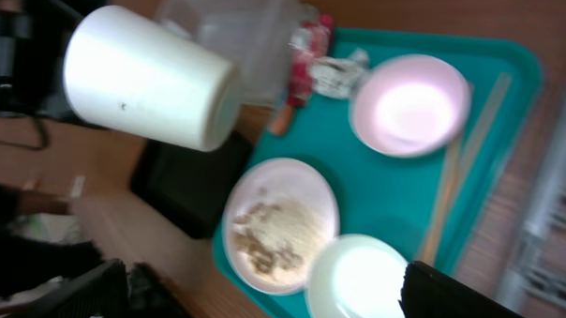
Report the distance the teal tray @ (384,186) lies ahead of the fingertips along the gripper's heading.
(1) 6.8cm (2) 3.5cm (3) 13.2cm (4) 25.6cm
4
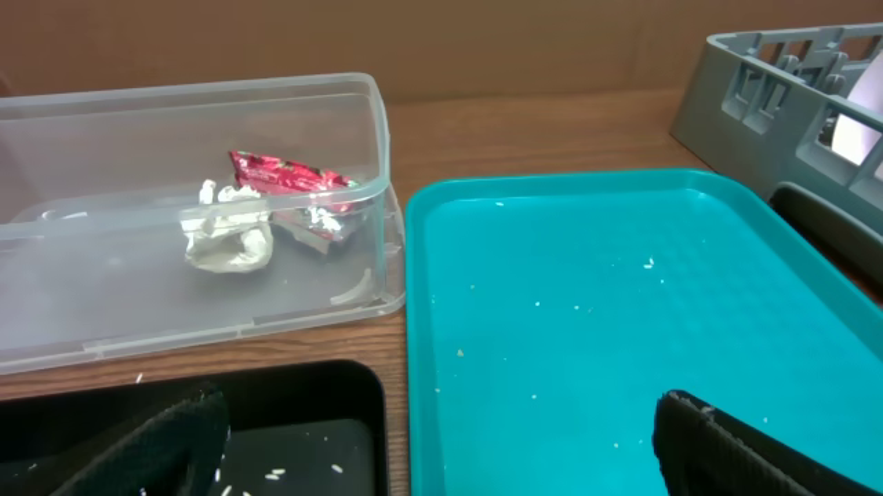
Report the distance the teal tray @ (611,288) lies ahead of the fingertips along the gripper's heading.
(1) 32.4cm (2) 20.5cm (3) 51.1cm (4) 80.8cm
2
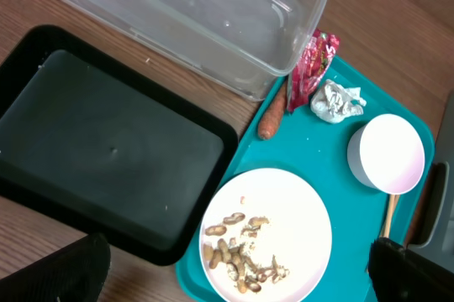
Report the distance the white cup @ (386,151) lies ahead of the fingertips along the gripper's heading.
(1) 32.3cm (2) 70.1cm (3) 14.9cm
1
